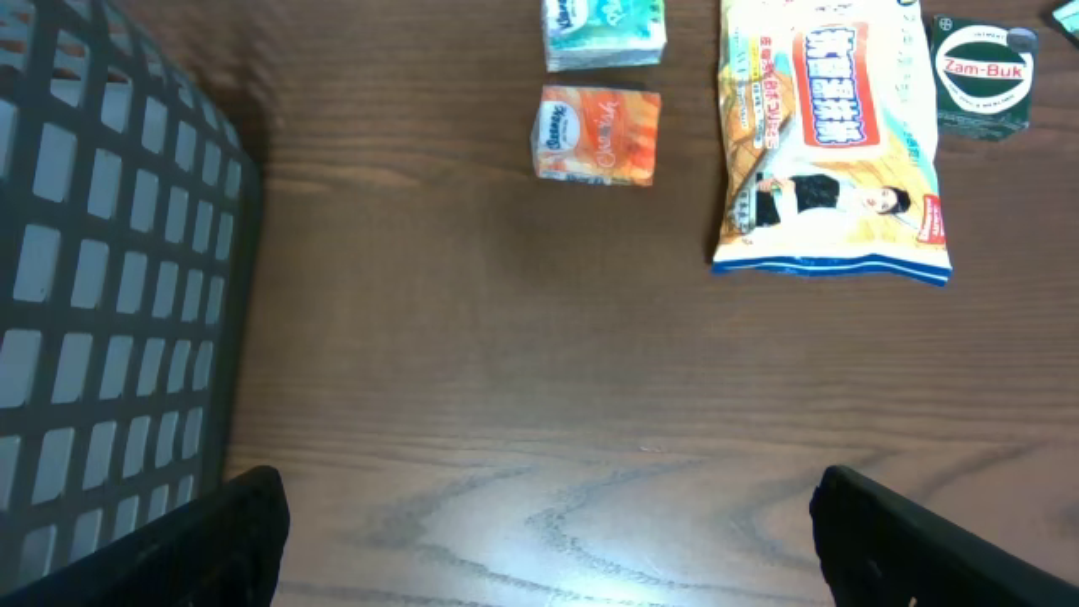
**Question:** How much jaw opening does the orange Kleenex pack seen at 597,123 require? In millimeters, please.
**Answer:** approximately 73 millimeters

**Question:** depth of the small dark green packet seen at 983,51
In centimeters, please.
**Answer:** approximately 32.3 centimeters

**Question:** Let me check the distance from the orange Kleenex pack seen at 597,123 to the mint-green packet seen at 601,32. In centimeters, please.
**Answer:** approximately 5.7 centimeters

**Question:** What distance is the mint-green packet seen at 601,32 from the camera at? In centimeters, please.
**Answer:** approximately 33.0 centimeters

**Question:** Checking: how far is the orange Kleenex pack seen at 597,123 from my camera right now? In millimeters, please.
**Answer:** approximately 326 millimeters

